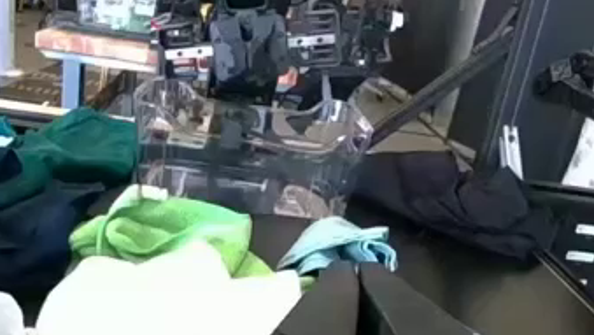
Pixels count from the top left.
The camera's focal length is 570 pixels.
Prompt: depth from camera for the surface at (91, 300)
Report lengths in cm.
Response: 34.3cm

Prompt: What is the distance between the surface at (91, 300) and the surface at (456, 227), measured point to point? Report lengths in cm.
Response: 43.0cm

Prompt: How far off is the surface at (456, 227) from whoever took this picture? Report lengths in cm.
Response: 64.4cm

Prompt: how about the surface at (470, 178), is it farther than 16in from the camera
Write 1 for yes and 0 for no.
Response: 1

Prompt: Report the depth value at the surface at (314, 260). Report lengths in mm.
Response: 461mm

